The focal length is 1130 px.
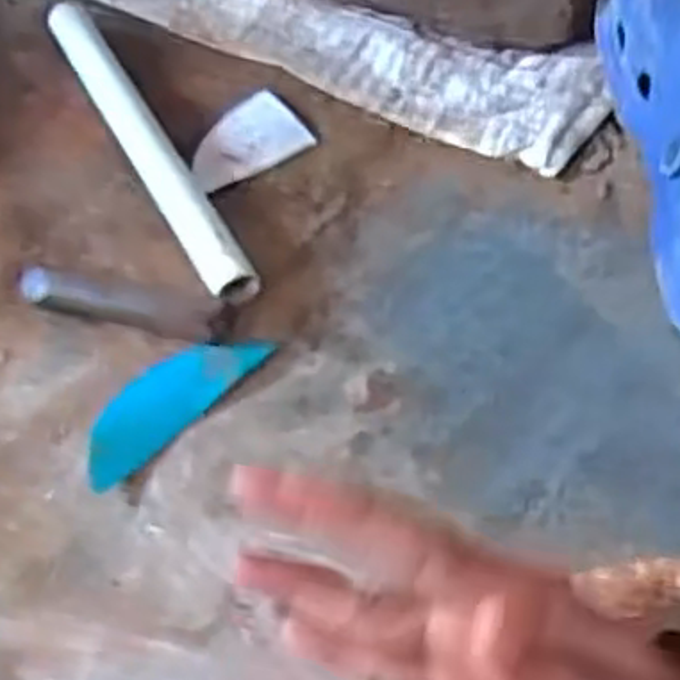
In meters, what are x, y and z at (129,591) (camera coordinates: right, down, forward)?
(-0.097, 0.116, 0.514)

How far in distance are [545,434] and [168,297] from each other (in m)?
0.20

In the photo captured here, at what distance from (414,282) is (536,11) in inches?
7.98

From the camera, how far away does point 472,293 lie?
2.017ft

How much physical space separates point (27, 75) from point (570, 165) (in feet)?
1.15

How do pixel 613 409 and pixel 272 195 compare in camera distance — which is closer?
pixel 613 409

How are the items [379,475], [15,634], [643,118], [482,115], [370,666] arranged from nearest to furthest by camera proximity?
[370,666] < [15,634] < [379,475] < [643,118] < [482,115]

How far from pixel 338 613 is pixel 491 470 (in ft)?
0.61

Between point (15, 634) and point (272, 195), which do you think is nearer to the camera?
point (15, 634)

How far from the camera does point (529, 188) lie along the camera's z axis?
2.181 feet

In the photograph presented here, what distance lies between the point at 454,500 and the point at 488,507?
0.02m

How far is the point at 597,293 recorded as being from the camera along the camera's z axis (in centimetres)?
61.8

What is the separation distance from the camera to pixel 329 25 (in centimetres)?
74.2

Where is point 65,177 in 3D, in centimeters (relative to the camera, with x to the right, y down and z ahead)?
(-16.8, -9.9, 68.3)

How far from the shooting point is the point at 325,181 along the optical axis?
65.9 centimetres

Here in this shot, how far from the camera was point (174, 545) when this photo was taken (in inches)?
20.79

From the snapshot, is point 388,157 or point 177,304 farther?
point 388,157

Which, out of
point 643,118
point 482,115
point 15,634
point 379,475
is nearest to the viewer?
point 15,634

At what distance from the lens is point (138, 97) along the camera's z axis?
67.6 centimetres

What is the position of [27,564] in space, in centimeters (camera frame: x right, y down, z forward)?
(-14.7, 10.6, 52.2)

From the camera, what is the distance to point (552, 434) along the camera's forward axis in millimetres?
562

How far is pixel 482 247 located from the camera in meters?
0.64

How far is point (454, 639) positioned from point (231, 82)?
0.45m
